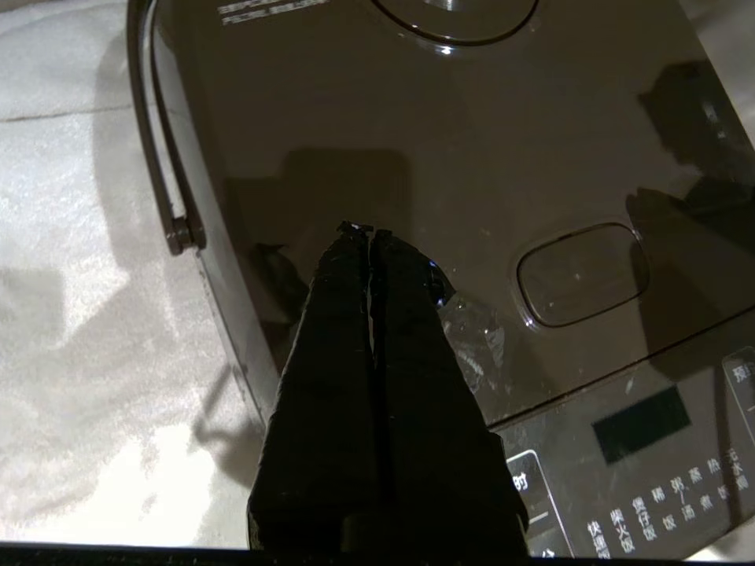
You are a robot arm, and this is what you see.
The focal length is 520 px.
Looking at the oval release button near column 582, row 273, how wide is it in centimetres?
3.1 cm.
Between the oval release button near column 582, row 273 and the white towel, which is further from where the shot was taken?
The white towel.
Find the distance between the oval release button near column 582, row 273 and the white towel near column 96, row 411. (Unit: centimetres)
31.6 cm.
